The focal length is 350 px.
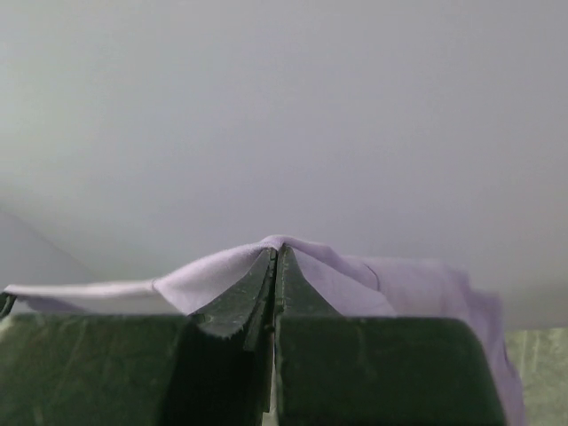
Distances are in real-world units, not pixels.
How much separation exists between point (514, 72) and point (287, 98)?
24.0 cm

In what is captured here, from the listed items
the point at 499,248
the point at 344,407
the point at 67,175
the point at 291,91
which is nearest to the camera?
the point at 344,407

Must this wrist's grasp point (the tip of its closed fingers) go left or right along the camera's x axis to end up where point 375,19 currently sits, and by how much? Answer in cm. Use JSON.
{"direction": "right", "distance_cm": 8.9}

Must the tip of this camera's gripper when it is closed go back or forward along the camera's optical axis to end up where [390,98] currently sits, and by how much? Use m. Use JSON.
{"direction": "forward", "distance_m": 0.243}

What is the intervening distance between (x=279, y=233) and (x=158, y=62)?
0.311 metres

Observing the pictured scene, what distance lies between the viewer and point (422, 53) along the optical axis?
35.4 centimetres

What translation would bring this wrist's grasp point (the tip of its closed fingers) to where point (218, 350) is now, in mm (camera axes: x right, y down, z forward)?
(-4, 0, -104)

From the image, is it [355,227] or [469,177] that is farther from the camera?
[355,227]

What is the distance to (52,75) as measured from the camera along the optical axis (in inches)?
18.94

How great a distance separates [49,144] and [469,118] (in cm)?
63.0

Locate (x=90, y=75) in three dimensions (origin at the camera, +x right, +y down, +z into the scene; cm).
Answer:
(-27.0, -18.3, 46.7)

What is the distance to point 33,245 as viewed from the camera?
2.536ft

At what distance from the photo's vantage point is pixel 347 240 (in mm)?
566

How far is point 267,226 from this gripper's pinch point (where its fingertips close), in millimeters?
439

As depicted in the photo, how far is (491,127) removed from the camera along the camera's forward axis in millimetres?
388

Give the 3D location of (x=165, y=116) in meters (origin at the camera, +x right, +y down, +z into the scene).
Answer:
(-0.175, -0.132, 0.483)

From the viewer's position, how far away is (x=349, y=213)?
1.717 feet

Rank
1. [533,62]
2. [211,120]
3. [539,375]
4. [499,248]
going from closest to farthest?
[533,62] < [211,120] < [499,248] < [539,375]

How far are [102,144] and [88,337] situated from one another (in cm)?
59.6

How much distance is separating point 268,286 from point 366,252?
49.2 cm

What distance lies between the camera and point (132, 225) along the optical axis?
2.217 ft

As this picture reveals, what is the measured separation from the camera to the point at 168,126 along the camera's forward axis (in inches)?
19.40

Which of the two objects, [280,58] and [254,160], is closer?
[280,58]

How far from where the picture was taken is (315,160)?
0.473 meters

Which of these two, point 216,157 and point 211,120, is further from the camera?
point 216,157

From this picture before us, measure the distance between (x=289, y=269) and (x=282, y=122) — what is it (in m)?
0.359

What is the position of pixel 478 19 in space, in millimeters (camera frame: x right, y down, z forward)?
(176, -179, 323)
